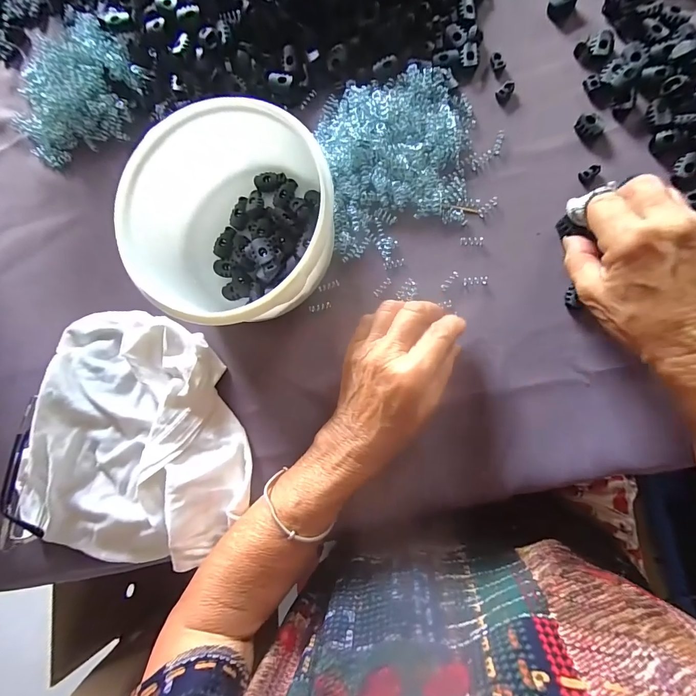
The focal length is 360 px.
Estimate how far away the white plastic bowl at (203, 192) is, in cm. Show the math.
Edges: (223, 97), (223, 325)
Actual span ≈ 18.3 cm
Span in the image = 325 - 97 = 228 px
Depth = focal length × actual span / span in the image = 360 × 18.3 / 228 = 28.9 cm
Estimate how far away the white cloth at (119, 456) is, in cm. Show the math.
Edges: (134, 310), (134, 563)
Actual span ≈ 22.1 cm
Span in the image = 563 - 310 = 253 px
Depth = focal length × actual span / span in the image = 360 × 22.1 / 253 = 31.4 cm
